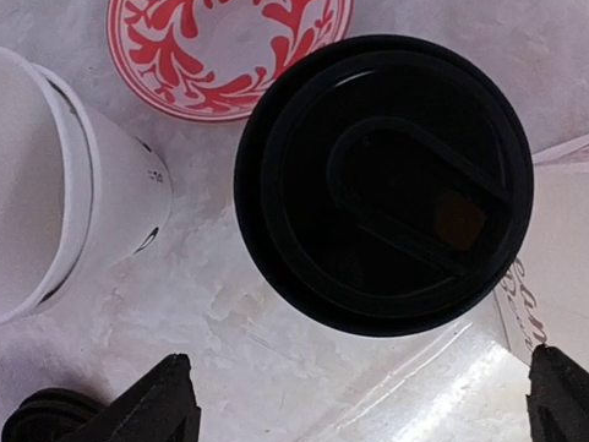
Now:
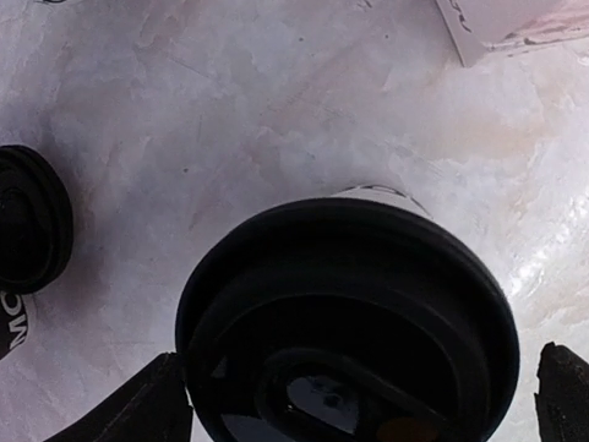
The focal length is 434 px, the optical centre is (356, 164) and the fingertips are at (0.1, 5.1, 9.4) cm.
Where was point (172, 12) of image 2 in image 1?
[249, 291]
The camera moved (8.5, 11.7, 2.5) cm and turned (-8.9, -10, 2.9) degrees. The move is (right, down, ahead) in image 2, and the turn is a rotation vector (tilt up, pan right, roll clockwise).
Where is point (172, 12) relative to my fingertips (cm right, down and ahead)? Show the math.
Match in image 1: (249, 291)
Lens distortion: too large to triangulate
Depth by eye ≈ 21.2 cm
Right of the camera ≈ -10.1 cm
Down from the camera ≈ -8.3 cm
Offset = (right, down, depth) - fingertips = (-10.1, -8.3, 21.2) - (0.1, 5.1, 9.4) = (-10.2, -13.4, 11.8) cm
Between the fingers? no
